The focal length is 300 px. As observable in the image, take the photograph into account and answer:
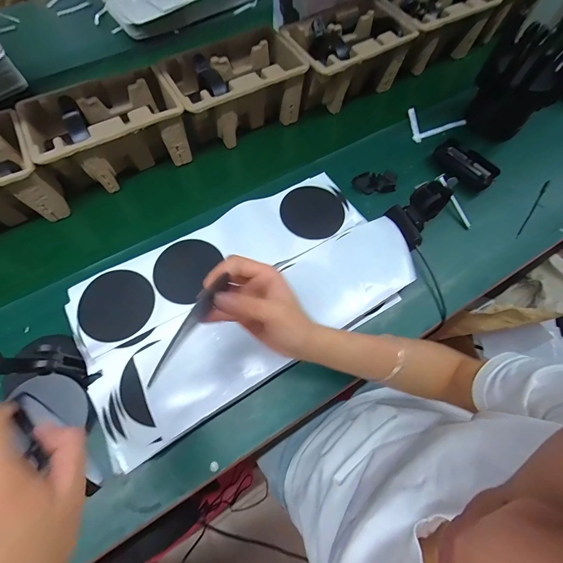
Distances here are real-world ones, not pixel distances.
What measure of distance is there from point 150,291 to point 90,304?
0.252ft

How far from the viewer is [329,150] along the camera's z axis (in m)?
0.655

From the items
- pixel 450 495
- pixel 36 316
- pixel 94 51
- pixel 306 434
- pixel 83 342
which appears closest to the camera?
pixel 450 495

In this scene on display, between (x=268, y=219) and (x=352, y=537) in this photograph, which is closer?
(x=352, y=537)

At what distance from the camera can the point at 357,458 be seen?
0.401 meters

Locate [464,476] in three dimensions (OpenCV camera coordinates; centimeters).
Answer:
(14.5, 15.5, 23.5)

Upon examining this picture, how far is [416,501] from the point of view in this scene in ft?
0.811

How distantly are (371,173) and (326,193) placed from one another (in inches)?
4.37

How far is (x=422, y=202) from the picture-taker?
0.438 metres

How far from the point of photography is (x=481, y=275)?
0.518 metres

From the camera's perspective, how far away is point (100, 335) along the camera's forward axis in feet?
1.192

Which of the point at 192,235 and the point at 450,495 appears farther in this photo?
the point at 192,235

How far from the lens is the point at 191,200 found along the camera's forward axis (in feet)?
2.039

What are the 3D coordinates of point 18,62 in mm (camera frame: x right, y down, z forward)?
(-639, -532, 718)

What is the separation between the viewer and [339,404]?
1.632 ft

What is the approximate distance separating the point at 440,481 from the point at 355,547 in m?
0.090

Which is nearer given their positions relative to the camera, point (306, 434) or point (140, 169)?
point (306, 434)

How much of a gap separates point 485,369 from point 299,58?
55.8 cm

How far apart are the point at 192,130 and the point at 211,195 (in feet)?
0.437

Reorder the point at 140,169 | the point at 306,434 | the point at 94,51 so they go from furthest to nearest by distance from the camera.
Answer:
1. the point at 94,51
2. the point at 140,169
3. the point at 306,434

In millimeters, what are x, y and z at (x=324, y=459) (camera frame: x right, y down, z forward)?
(64, 262, 433)

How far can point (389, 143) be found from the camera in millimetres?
544

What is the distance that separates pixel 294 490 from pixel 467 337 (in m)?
0.602
